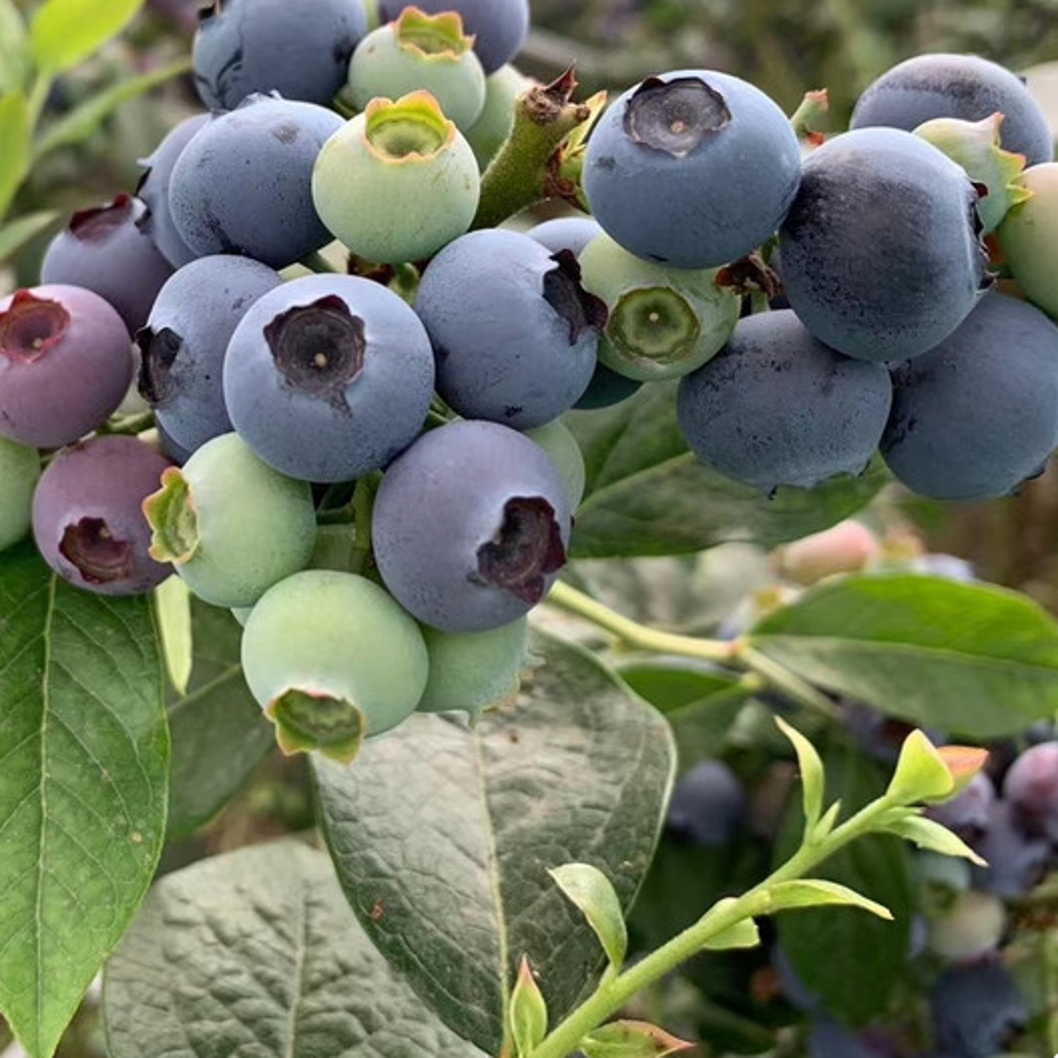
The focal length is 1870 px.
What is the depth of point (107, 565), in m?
0.15
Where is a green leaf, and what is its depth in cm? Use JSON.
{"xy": [37, 783], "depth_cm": 15.2}
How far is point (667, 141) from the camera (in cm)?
13.3
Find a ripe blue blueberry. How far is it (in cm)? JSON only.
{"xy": [882, 245], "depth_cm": 13.2}
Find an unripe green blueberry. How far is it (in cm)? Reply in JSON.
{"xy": [332, 661], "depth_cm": 13.0}
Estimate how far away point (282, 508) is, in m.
0.14
